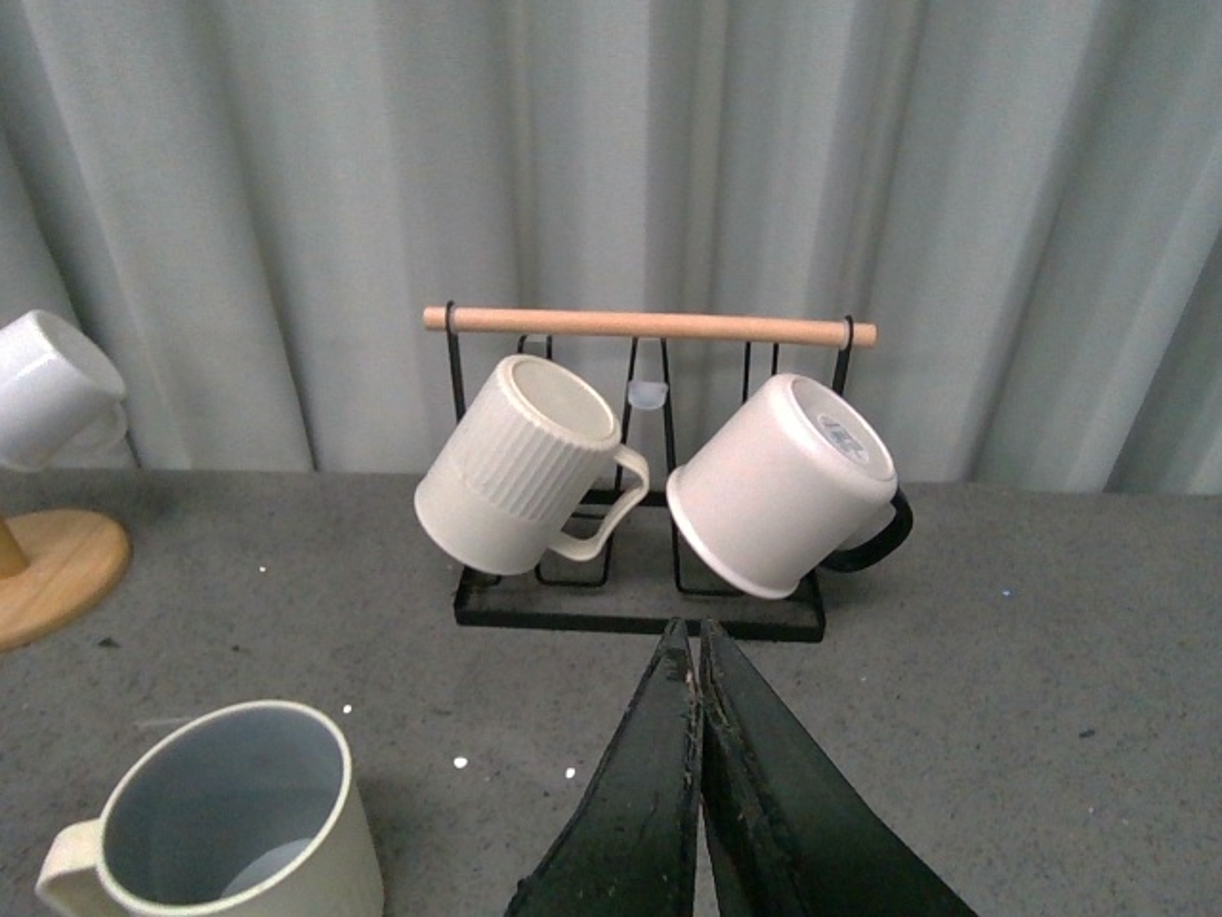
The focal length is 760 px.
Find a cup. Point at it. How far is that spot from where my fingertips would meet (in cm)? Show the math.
Where the fingertips would meet: pixel (672, 638), depth: about 10.0 cm
Cup: pixel (524, 457), depth: about 37.8 cm
Ahead = object depth - fingertip depth = 37.8 - 10.0 = 27.8 cm
Right of the fingertips: about -5.2 cm
Down from the fingertips: about -2.8 cm
Straight-line distance = sqrt(ahead^2 + right^2 + down^2) = sqrt(27.8^2 + (-5.2)^2 + (-2.8)^2) = 28.4 cm
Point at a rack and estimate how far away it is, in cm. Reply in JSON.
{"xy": [625, 600], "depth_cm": 48.5}
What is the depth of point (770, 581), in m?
0.399
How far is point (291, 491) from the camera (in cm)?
58.6
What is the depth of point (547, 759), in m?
0.389
